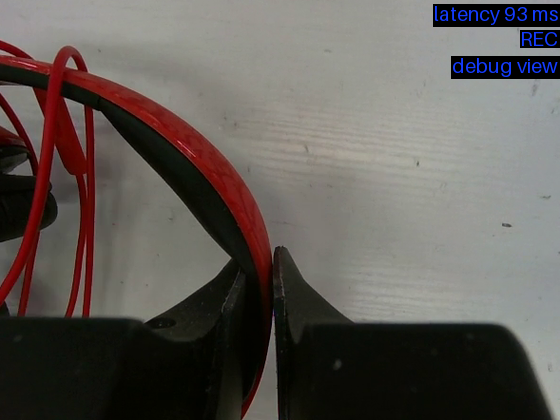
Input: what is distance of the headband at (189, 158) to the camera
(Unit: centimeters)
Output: 10.8 cm
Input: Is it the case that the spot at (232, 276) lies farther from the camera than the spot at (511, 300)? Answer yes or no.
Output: no
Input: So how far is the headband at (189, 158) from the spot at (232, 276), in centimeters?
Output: 3.7 cm
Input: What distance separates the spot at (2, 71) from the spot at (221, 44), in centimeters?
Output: 10.1 cm
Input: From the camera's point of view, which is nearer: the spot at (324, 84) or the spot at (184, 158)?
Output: the spot at (184, 158)
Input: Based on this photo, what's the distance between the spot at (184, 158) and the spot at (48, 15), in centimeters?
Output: 14.9 cm
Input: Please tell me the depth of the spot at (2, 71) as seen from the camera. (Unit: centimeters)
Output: 10.7 cm
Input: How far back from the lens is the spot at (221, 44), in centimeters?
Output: 18.3 cm
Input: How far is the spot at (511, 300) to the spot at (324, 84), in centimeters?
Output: 13.9 cm
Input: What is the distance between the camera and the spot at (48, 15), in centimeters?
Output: 19.0 cm
